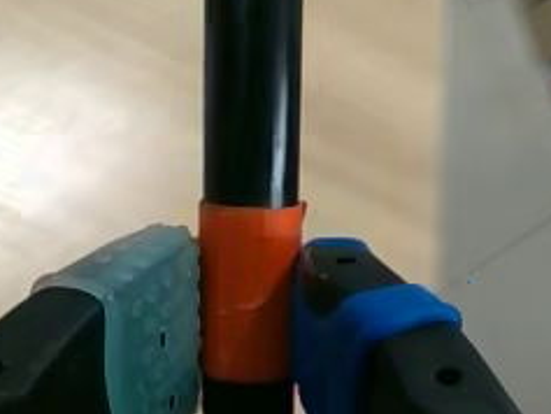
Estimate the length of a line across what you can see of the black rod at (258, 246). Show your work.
Actual span ≈ 1.3 cm
Endpoints: (198, 245), (298, 247)
Span in pixels = √((298 − 198)² + (247 − 245)²) = 100 px
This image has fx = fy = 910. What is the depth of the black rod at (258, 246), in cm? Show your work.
Depth = focal length × actual span / span in pixels = 910 × 1.3 / 100 = 11.8 cm
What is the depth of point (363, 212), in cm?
44.6
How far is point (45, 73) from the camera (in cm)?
36.4
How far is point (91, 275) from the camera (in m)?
0.10
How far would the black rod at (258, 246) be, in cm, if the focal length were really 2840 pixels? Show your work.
Depth = focal length × actual span / span in pixels = 2840 × 1.3 / 100 = 36.9 cm
